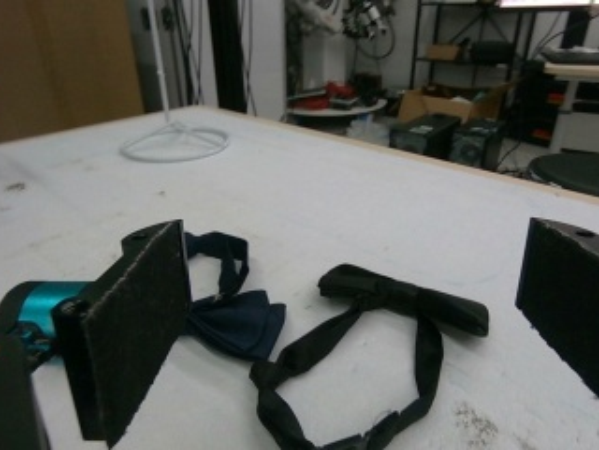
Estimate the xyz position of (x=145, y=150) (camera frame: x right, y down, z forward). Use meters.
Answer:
(-0.195, -0.094, 0.520)

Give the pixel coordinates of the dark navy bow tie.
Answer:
(227, 314)

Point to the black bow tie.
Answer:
[392,317]

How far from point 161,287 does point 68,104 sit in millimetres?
1988

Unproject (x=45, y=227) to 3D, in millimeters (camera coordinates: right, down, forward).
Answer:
(-211, 2, 343)

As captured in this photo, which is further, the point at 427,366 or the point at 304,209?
the point at 304,209

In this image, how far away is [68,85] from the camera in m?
1.723

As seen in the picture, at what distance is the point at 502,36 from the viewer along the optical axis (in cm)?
276.1

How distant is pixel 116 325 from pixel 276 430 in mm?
118

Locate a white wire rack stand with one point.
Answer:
[175, 141]

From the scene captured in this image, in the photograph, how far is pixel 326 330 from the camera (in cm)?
20.9

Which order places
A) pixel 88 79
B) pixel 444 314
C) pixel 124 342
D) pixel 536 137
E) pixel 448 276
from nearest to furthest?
1. pixel 124 342
2. pixel 444 314
3. pixel 448 276
4. pixel 88 79
5. pixel 536 137

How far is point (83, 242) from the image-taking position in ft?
1.046

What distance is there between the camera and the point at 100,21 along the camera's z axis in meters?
1.712

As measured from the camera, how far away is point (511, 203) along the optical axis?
36.6cm

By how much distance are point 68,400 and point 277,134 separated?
1.457 ft

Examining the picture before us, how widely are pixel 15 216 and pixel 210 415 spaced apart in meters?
0.292

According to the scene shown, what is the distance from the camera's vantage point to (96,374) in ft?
0.209

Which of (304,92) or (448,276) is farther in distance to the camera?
(304,92)

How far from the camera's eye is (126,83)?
1874mm
